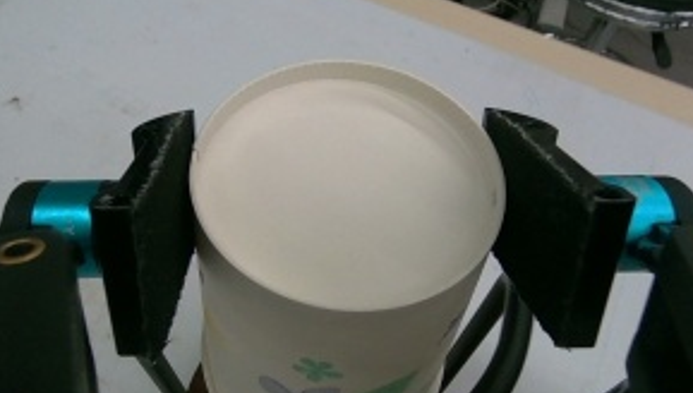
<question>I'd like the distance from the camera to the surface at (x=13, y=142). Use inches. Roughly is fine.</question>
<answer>12</answer>
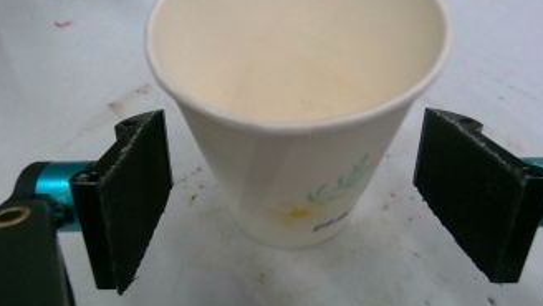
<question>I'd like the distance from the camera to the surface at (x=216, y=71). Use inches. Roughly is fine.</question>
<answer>4</answer>
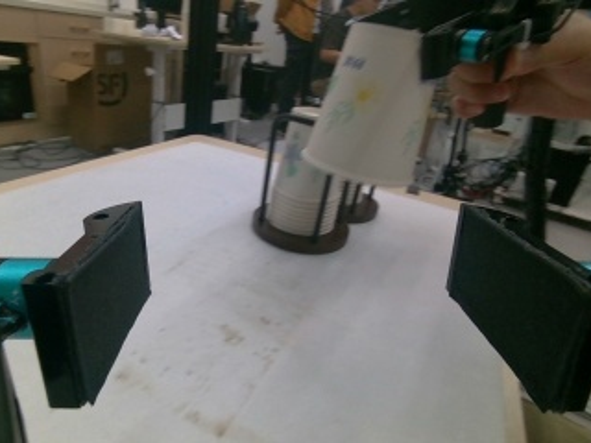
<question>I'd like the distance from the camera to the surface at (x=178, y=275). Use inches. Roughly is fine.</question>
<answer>13</answer>
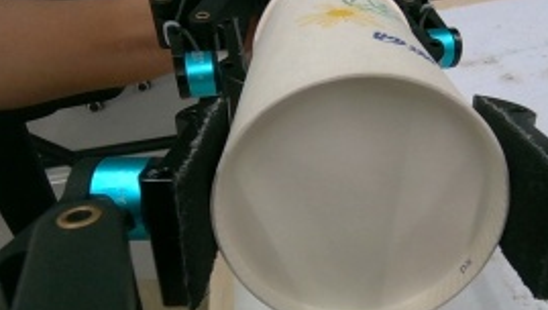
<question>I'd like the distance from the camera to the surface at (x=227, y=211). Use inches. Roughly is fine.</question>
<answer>3</answer>
